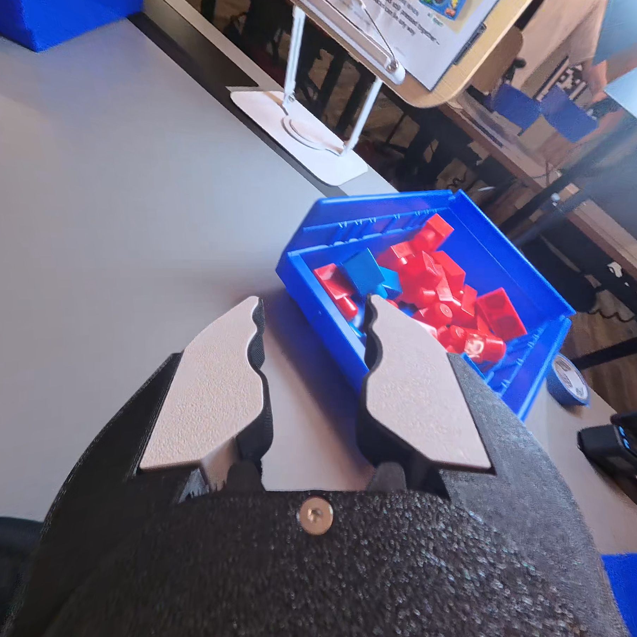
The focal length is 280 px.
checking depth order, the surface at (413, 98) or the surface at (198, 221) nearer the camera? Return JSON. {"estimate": "surface at (198, 221)"}
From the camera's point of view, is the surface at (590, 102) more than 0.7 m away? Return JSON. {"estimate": true}
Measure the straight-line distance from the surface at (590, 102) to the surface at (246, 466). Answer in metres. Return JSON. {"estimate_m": 2.840}
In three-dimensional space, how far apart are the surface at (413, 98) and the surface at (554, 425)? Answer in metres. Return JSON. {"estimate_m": 0.515}
